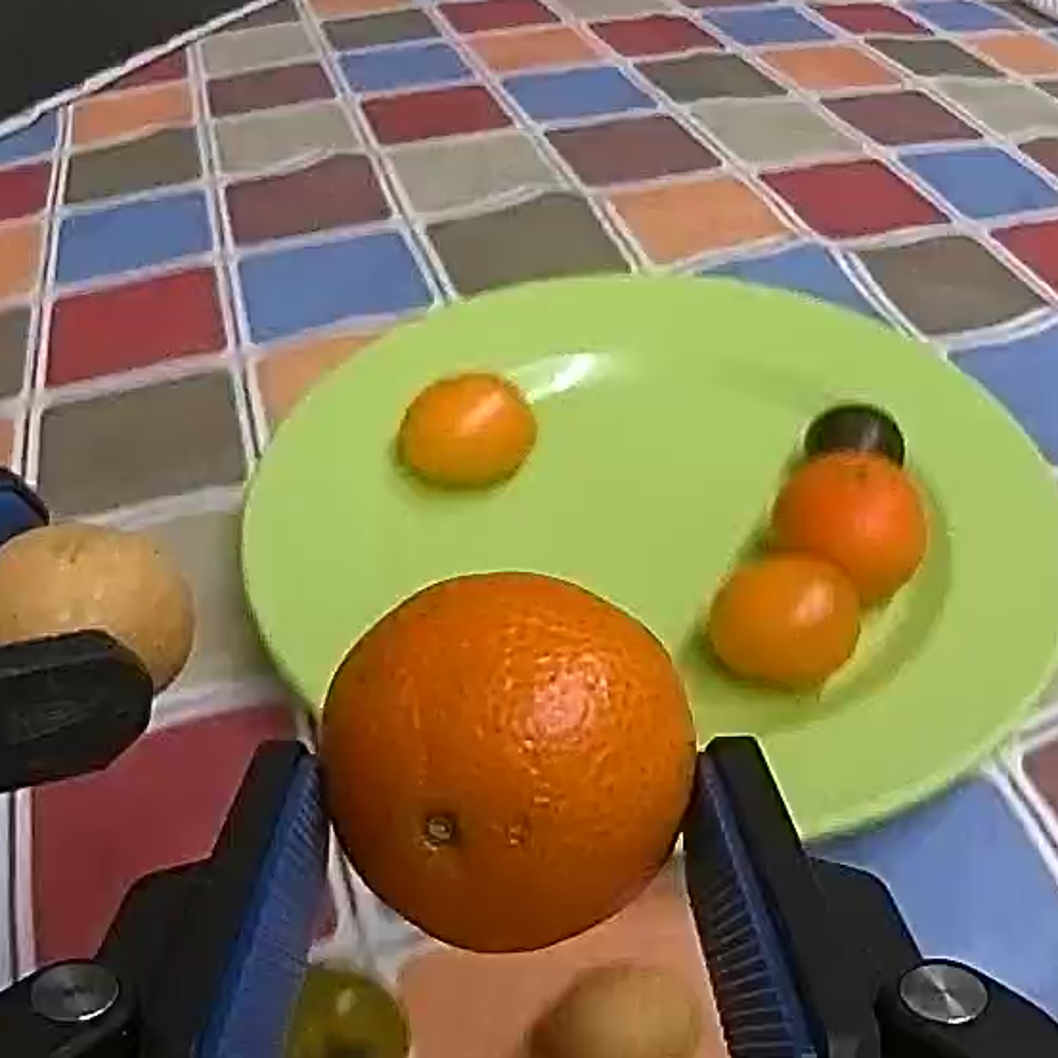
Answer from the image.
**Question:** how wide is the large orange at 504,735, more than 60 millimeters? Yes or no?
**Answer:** no

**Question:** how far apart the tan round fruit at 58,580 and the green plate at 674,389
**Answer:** about 257 millimeters

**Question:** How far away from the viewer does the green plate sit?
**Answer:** about 365 millimeters

